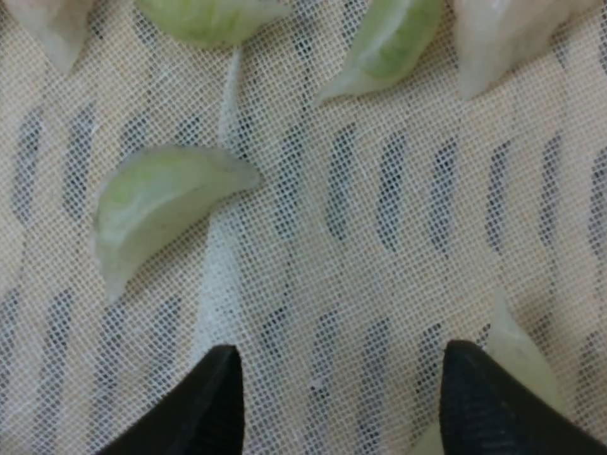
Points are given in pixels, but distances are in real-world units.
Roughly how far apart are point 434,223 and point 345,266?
0.087 ft

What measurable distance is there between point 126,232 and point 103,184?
18 millimetres

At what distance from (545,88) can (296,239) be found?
0.256ft

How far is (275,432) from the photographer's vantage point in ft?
0.50

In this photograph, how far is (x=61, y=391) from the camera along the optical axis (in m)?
0.15

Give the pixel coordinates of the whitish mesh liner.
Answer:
(351,266)

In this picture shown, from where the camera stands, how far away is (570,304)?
15.3 cm

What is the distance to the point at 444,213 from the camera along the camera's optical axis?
153 mm

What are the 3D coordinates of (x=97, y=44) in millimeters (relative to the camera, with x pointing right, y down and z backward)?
(-53, -47, -150)

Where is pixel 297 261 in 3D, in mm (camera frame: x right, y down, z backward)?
(-2, 9, -152)

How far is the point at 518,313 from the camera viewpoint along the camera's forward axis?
0.500 feet

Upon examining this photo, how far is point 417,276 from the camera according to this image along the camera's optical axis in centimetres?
15.3

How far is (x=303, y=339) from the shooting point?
152 mm

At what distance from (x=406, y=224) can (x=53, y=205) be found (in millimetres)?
93

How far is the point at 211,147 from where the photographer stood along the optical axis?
15.1 cm
